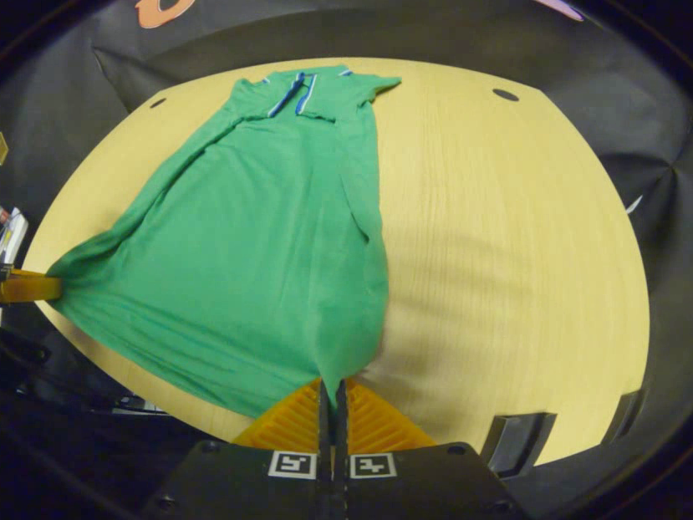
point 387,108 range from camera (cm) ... 25.4
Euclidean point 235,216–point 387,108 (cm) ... 20.3
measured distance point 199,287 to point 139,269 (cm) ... 7.7
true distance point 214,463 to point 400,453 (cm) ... 5.8
